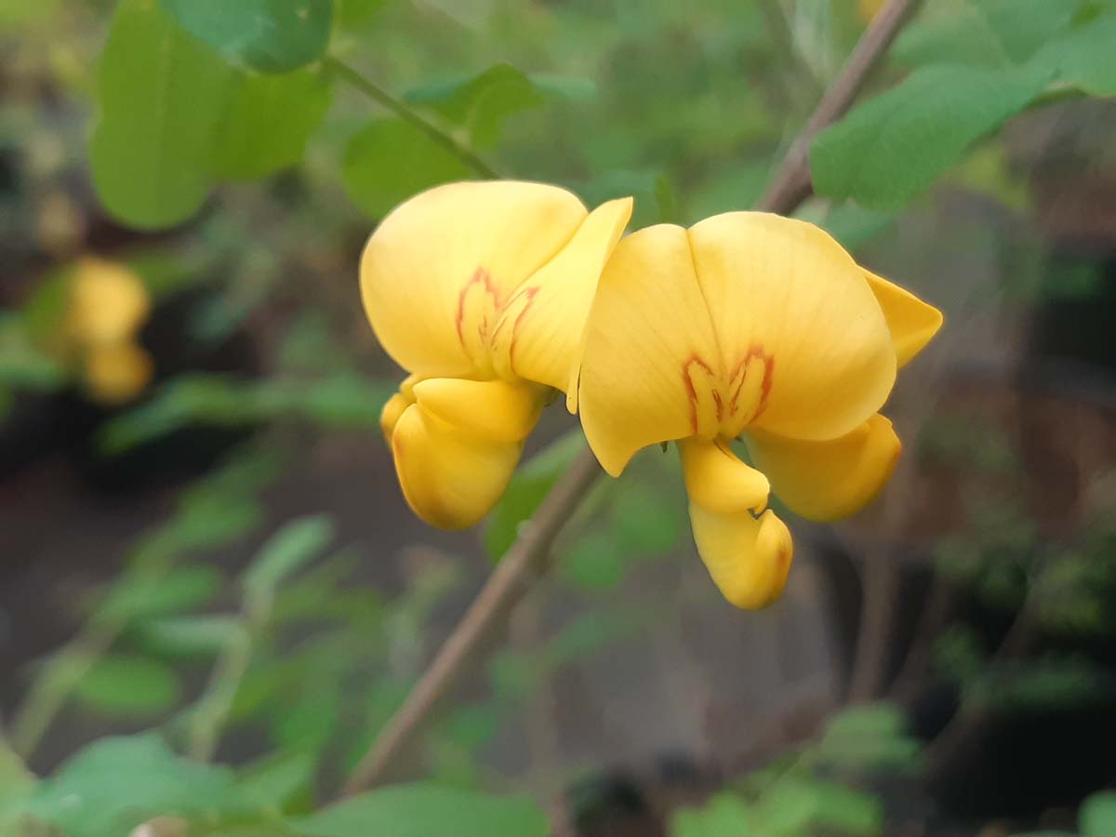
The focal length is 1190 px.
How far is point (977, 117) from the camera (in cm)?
7.2
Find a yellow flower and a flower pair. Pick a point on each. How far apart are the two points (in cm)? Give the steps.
Yellow flower: pixel (748, 379), depth ≈ 7.2 cm
Flower pair: pixel (637, 359), depth ≈ 7.0 cm
Difference in the image plane ≈ 0.7 cm
Depth difference = 7.2 - 7.0 = 0.2 cm
Total distance = √(difference in the image plane² + depth difference²) = √(0.7² + 0.2²) = 0.7 cm
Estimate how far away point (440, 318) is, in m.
0.078
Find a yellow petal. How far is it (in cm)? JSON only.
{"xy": [645, 347], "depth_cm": 7.0}
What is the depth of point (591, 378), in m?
0.069
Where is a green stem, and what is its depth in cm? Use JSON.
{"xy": [409, 116], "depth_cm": 8.9}
